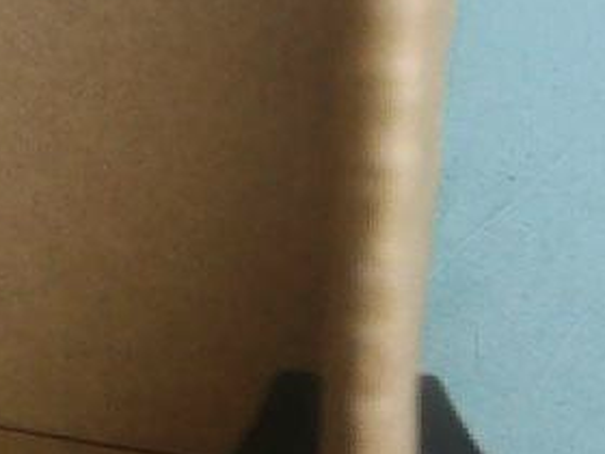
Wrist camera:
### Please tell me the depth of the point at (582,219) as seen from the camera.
I'd estimate 34 cm.

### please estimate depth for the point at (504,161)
Estimated at 34 cm.

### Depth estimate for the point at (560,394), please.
That's 34 cm.

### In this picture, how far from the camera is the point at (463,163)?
Approximately 34 cm.

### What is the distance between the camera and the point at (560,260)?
The point at (560,260) sits about 34 cm away.

